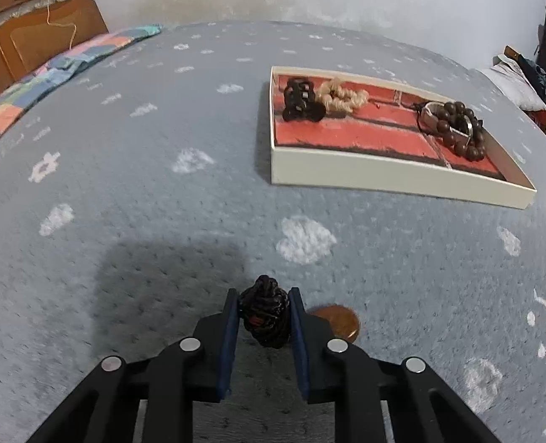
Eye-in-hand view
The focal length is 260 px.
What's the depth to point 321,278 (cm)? 15.0cm.
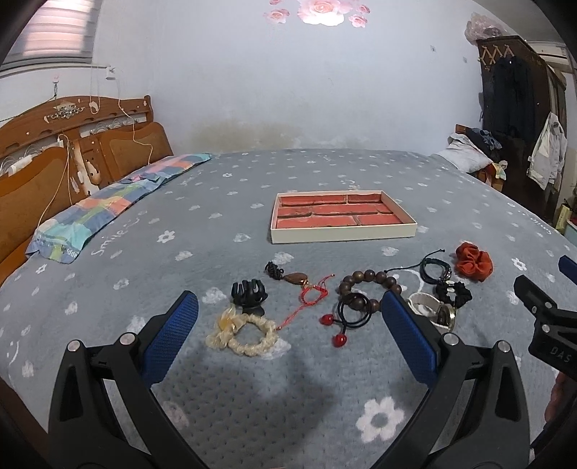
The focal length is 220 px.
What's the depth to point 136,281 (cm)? 34.7cm.
